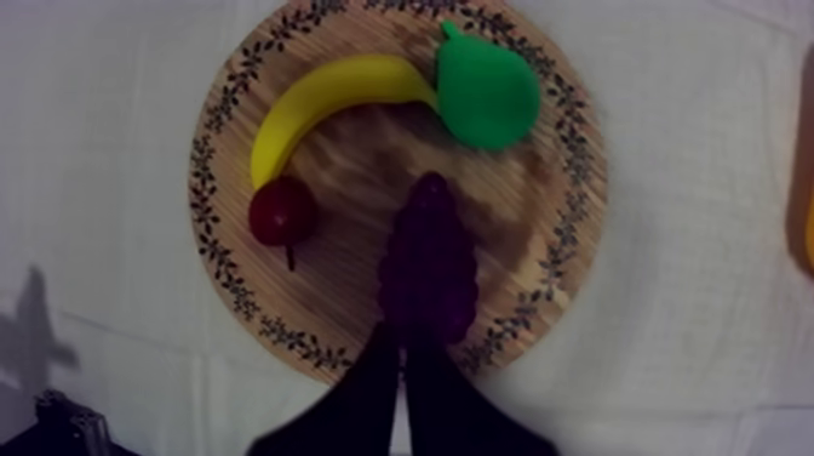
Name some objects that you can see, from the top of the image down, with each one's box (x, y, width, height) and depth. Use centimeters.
round wooden plate: [189, 0, 417, 383]; 31.5 cm
yellow banana: [251, 55, 186, 134]; 28.9 cm
red cherry: [248, 176, 71, 74]; 29.5 cm

